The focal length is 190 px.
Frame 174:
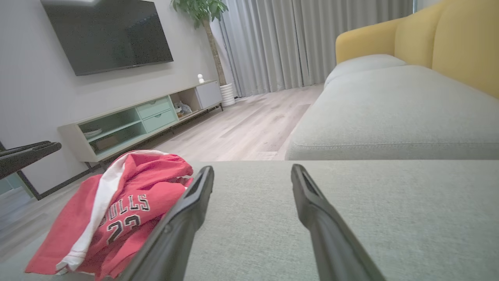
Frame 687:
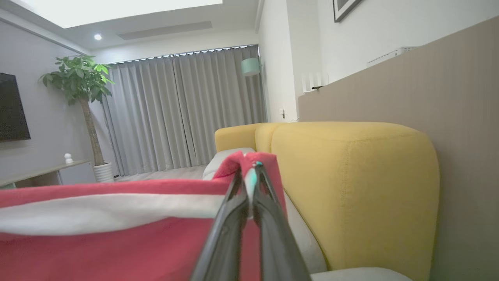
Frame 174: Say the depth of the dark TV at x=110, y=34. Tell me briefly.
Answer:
1.88 meters.
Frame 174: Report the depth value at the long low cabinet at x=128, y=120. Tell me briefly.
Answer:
Approximately 2.04 meters.
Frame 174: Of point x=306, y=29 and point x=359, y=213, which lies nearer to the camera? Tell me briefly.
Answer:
Point x=359, y=213 is the nearer one.
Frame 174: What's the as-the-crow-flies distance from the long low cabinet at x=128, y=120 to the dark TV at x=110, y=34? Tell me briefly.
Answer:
0.87 meters
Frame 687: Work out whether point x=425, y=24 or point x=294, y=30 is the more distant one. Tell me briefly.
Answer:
Point x=294, y=30 is more distant.
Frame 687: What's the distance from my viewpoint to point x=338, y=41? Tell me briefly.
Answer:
Roughly 1.40 meters.
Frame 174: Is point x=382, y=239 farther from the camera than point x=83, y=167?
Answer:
Nope.
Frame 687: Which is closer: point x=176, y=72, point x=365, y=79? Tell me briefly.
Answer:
Point x=365, y=79 is the nearer one.
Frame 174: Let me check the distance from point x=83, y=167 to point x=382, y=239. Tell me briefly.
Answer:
About 2.40 meters, straight-line.
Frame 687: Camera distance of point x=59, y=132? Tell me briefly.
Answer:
I'd say 2.43 meters.
